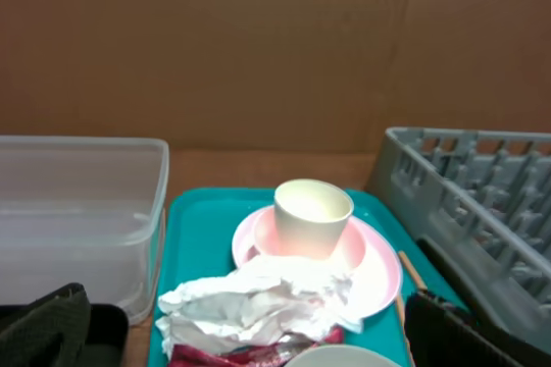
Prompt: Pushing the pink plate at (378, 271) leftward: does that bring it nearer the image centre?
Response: yes

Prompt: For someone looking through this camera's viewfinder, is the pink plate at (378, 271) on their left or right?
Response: right

